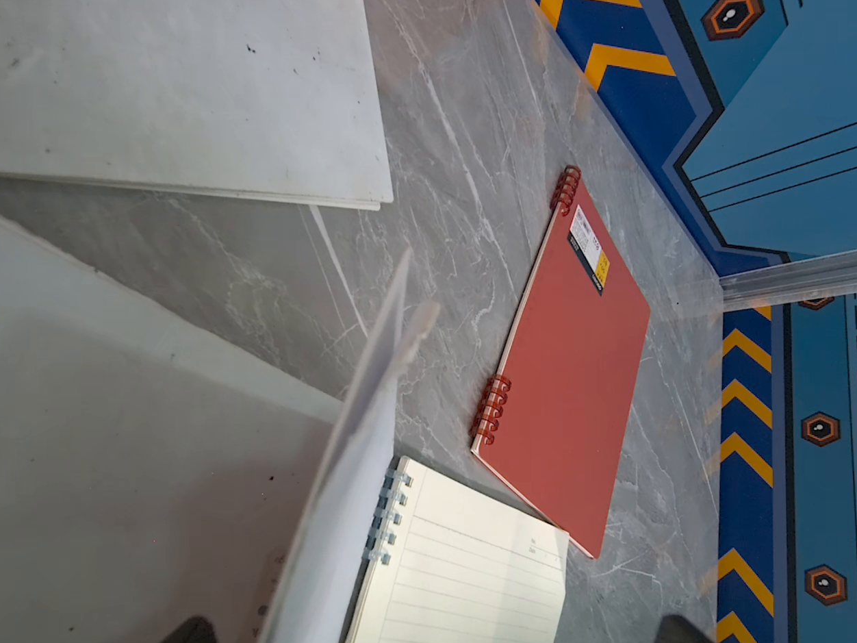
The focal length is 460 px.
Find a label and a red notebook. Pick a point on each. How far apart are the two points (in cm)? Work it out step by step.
Label: at (583, 238), depth ≈ 40.1 cm
Red notebook: at (556, 400), depth ≈ 36.3 cm
Difference in the image plane ≈ 13.6 cm
Depth difference = 40.1 - 36.3 = 3.8 cm
Total distance = √(difference in the image plane² + depth difference²) = √(13.6² + 3.8²) = 14.1 cm
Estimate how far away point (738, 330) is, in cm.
75.6
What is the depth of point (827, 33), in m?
0.399
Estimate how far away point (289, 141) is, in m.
0.211
